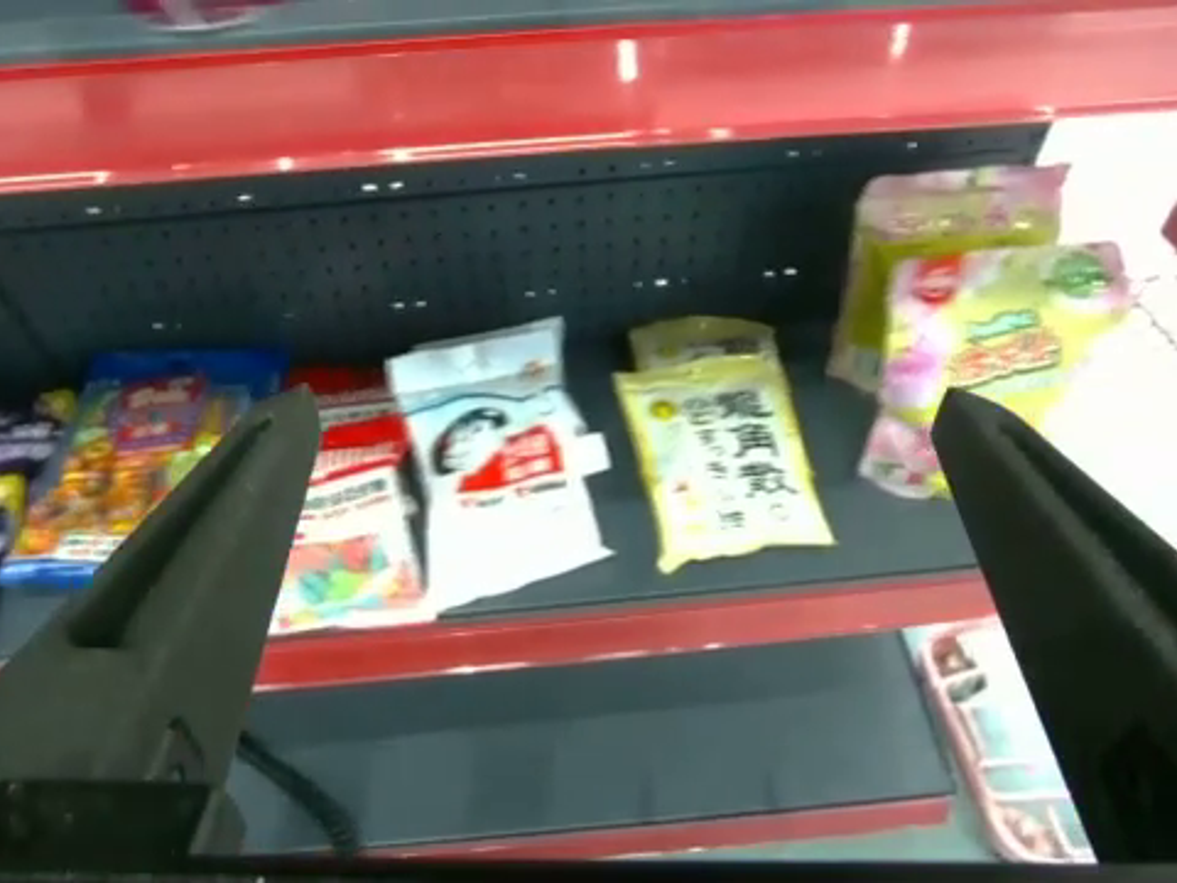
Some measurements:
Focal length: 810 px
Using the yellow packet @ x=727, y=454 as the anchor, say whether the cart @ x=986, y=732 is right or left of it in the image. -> Right
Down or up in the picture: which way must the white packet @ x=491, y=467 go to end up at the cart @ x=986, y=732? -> Down
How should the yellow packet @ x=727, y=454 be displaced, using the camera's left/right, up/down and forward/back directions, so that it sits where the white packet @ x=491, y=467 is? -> Left: 18.6 centimetres, down: 0.9 centimetres, back: 2.2 centimetres
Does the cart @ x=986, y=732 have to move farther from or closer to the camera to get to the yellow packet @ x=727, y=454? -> Closer
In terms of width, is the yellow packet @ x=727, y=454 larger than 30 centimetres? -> No
